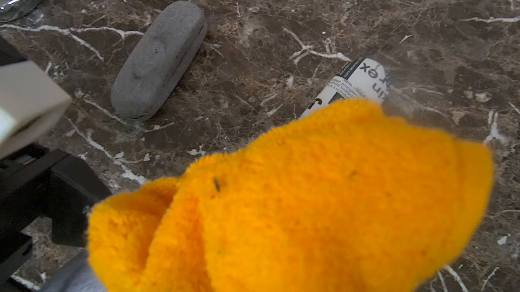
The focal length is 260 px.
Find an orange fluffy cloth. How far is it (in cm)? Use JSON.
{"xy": [269, 256], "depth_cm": 6.3}
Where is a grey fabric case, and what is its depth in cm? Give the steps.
Location: (163, 54)
Edge pixels: (123, 115), (195, 5)
Span in the image = sqrt((195 - 123)**2 + (115 - 5)**2) = 131 px
True span ~ 16.0 cm
Depth = focal length * true span / span in the image = 260 * 16.0 / 131 = 31.8 cm
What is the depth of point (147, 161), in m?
0.326
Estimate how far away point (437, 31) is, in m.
0.315
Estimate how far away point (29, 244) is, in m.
0.169
